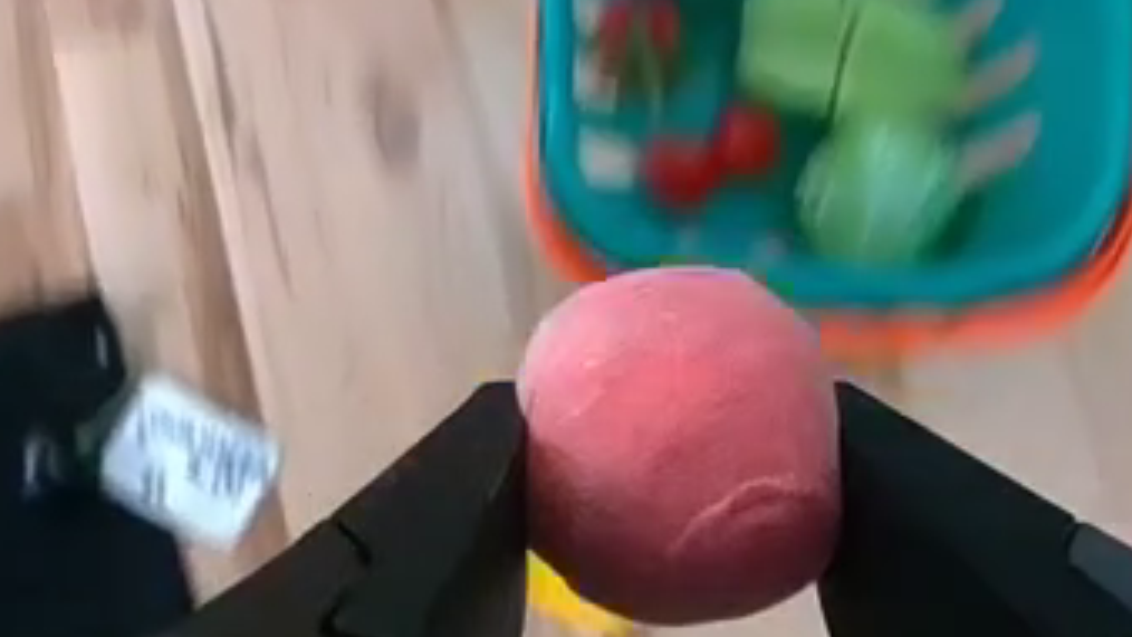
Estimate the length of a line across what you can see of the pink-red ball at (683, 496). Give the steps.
Physical size ~ 3.3 cm
Opposite edges: (669, 268), (692, 626)
Size in pixels = sqrt((692 - 669)**2 + (626 - 268)**2) = 359 px
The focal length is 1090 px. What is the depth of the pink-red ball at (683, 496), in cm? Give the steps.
Depth = focal length * physical size / size in pixels = 1090 * 3.3 / 359 = 10.0 cm
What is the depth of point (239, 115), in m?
0.378
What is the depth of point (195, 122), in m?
0.377
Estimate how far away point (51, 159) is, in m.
0.371
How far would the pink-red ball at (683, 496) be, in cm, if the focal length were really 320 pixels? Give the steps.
Depth = focal length * physical size / size in pixels = 320 * 3.3 / 359 = 2.9 cm
